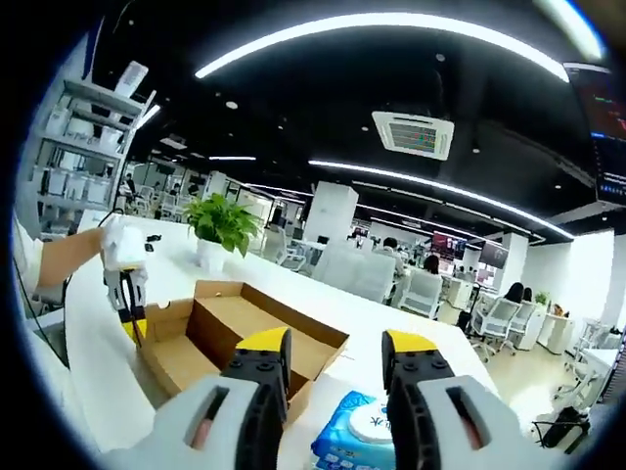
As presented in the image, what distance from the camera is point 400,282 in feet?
8.98

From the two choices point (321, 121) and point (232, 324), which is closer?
point (232, 324)

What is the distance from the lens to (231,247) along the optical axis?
30.68 inches

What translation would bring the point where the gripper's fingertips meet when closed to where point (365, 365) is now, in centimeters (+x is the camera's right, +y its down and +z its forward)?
(7.9, 26.5, 31.7)

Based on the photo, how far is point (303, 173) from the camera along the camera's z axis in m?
5.11

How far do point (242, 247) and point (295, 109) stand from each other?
103.55 inches

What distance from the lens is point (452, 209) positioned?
4.80m

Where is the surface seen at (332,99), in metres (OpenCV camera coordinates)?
(0.032, -1.794, 2.211)

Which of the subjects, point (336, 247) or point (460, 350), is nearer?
point (460, 350)

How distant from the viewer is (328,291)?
1.06 m

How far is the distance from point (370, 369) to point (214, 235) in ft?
2.41

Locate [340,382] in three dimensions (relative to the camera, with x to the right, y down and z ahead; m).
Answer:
(0.024, 0.305, 0.361)

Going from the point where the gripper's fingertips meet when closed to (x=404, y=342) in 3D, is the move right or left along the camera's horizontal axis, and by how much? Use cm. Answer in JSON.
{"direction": "right", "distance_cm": 2.6}

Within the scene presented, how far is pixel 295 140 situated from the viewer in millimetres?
3596

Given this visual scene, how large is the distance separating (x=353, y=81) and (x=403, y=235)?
379.7 centimetres

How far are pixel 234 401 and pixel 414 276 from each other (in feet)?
9.18

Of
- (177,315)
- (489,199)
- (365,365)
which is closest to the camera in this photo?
(177,315)

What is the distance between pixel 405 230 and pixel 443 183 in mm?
1600

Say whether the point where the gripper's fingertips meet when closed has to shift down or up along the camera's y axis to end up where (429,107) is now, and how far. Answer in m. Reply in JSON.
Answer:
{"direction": "up", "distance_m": 1.548}

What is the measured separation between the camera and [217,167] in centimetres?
500.9

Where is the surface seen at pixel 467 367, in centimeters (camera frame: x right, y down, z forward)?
(45.3, 42.5, 46.5)

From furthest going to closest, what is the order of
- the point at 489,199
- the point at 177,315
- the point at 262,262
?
the point at 489,199
the point at 262,262
the point at 177,315

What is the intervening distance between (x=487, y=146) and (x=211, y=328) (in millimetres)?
3251

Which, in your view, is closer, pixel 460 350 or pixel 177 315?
pixel 177 315

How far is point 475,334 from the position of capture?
2392 mm

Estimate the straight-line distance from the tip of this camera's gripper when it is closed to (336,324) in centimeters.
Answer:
59.3

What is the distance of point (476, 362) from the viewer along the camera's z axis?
494mm
